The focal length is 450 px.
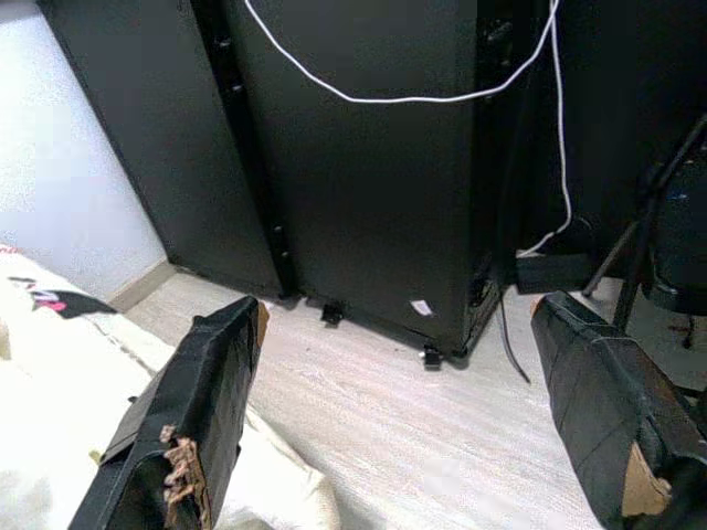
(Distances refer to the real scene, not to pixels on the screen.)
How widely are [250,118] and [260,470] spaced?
0.649 meters

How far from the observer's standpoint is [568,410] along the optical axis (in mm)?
91

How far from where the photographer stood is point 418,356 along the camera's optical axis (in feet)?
3.387

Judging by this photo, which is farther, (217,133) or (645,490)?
(217,133)

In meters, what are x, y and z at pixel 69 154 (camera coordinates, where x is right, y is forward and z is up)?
(-0.651, 1.030, 0.238)

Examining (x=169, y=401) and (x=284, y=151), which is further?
(x=284, y=151)

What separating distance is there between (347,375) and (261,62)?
2.169 feet

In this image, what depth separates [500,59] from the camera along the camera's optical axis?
614 mm

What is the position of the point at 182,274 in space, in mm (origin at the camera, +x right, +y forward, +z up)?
(-506, 1335, -48)

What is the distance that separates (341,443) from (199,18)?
80.8 cm

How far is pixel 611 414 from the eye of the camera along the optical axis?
7.5 centimetres

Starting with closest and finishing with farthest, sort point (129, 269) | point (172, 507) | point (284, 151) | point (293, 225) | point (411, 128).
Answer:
point (172, 507) → point (411, 128) → point (284, 151) → point (293, 225) → point (129, 269)

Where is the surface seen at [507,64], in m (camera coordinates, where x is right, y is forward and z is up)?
(0.218, 0.633, 0.273)

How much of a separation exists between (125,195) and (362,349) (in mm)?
723

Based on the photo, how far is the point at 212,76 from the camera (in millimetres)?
782

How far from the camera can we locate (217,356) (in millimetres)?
78

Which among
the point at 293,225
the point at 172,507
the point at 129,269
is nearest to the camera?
the point at 172,507

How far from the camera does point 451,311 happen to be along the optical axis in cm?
86.5

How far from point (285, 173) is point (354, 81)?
275 mm

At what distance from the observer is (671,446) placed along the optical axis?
0.202 ft

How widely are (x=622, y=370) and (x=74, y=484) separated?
41.7 centimetres

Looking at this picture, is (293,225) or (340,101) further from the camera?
(293,225)

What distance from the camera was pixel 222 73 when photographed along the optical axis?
789 millimetres
